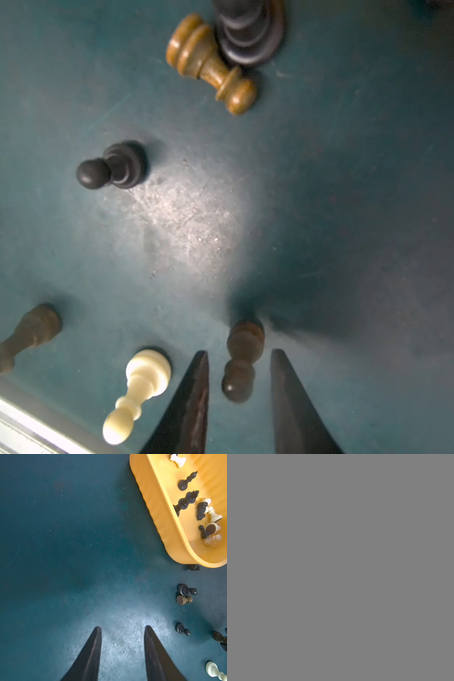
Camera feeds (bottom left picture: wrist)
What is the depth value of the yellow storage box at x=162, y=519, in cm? The camera is 19.4 cm from the yellow storage box at x=162, y=519.
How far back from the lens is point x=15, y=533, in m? Roughly 0.184 m from the viewpoint.
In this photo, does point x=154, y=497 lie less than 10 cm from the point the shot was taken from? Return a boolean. false
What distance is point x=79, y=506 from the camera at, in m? 0.204 m.
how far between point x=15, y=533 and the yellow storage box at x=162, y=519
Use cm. Around 21.3 cm, point to point.
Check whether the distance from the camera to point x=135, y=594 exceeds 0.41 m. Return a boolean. false
